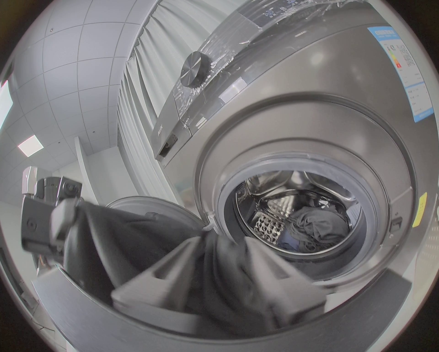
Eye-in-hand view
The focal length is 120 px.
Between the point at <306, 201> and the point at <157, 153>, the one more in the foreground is the point at <157, 153>.
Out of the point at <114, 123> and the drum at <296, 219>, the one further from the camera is the point at <114, 123>.
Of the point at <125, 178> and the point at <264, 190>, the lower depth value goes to the point at <264, 190>.
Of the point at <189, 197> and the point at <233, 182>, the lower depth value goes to the point at <233, 182>.
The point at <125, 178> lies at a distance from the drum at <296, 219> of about 4421 millimetres.
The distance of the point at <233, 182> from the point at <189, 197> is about 185 millimetres.
